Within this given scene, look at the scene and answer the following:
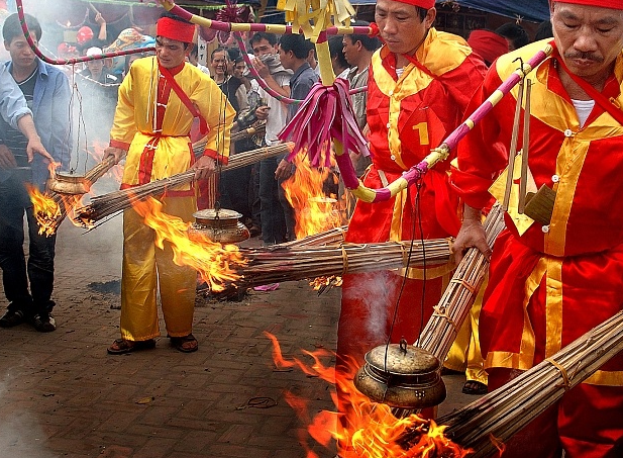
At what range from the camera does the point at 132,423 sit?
4017 millimetres

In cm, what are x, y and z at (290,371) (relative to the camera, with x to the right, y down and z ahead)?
(-13, 89, 485)

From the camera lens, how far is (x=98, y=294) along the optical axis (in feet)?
21.4

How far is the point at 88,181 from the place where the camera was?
15.2 feet

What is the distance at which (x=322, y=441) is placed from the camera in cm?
389

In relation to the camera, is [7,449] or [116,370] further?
[116,370]

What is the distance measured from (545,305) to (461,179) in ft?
1.88

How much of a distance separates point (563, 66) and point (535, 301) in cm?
74

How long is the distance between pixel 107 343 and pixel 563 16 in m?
3.99

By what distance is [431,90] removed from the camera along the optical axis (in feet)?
10.9

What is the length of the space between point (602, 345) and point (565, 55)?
2.79 feet

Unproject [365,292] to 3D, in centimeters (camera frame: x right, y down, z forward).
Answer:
(24, 29, 346)

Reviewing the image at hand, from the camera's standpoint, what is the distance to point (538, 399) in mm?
2105

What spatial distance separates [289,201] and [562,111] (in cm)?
503

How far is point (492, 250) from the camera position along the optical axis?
2915 millimetres

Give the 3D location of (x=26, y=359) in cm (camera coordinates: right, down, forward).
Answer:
(-181, 83, 494)

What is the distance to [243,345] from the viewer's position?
209 inches

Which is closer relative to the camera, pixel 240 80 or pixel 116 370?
pixel 116 370

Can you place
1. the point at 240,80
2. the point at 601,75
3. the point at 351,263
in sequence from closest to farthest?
the point at 601,75, the point at 351,263, the point at 240,80

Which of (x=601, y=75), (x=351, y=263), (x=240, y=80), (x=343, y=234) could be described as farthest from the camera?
(x=240, y=80)

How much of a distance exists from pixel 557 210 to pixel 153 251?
3373mm

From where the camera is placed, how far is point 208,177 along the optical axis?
5.07 meters

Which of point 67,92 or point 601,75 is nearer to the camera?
point 601,75
